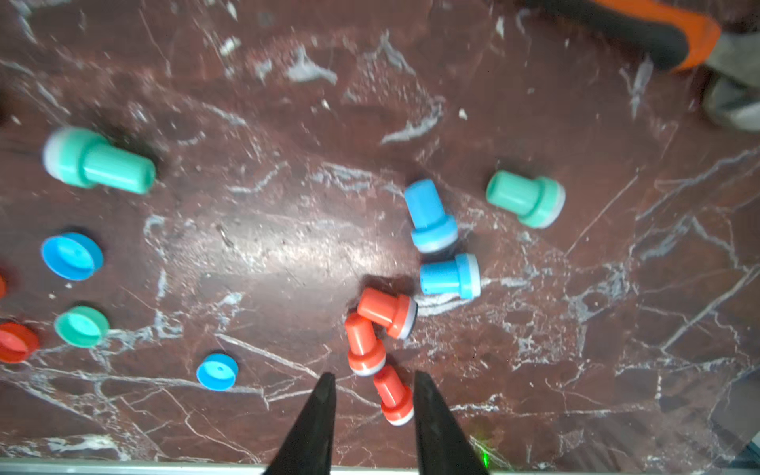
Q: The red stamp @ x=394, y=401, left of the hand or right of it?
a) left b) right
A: b
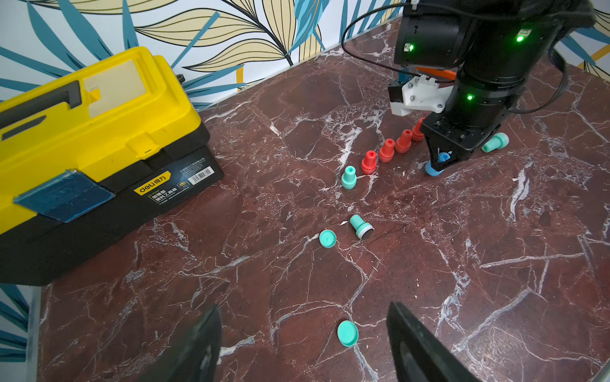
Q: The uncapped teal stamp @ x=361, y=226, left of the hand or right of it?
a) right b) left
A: a
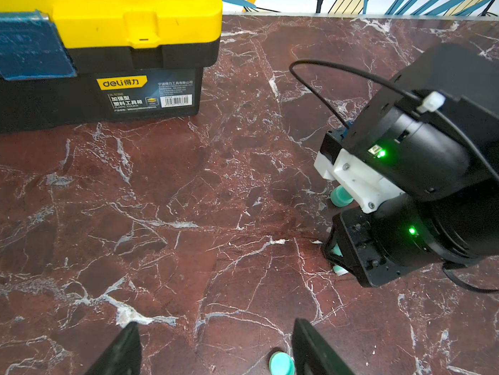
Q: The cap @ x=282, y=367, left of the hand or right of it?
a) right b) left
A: a
